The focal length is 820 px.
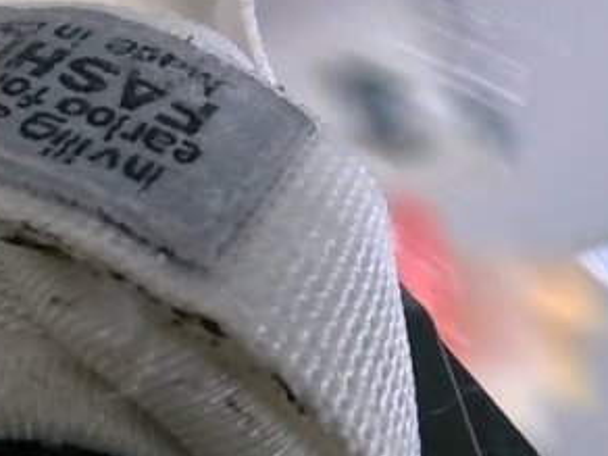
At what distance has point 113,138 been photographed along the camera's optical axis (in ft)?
0.198

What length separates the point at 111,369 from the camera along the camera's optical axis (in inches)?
2.22

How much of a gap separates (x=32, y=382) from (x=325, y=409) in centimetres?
2.1

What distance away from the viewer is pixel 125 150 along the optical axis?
2.35 inches

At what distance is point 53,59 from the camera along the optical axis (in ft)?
0.213

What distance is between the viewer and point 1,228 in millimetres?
58

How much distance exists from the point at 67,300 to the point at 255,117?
0.021 metres

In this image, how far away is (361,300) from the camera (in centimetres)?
6.2

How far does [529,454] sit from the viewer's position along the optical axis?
0.225ft

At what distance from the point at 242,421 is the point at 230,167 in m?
0.019

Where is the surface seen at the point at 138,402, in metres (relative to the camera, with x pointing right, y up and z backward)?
(-0.012, -0.012, -0.056)

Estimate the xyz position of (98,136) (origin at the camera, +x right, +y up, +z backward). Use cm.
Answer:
(-1.5, 0.7, -6.0)

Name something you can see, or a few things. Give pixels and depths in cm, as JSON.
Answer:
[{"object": "grey label", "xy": [40, 121], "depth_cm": 6.1}]

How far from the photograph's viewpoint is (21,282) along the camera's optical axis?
5.8 centimetres
